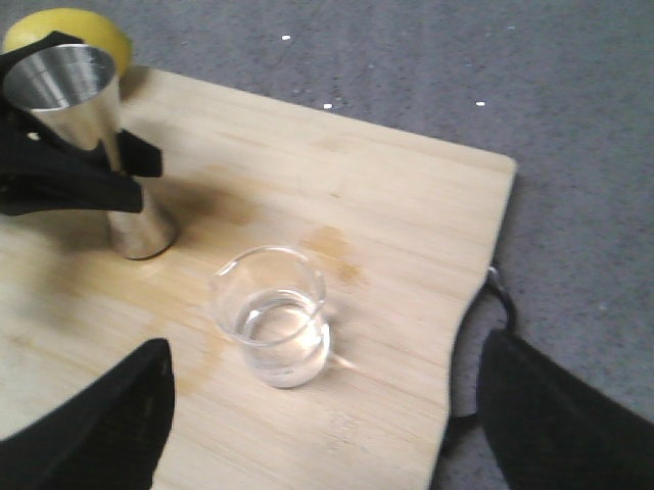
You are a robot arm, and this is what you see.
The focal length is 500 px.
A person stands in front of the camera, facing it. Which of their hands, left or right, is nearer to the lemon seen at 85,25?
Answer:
Right.
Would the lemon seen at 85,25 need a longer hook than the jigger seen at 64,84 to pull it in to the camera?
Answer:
Yes.
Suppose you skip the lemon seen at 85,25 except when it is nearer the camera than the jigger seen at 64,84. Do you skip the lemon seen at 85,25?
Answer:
Yes.
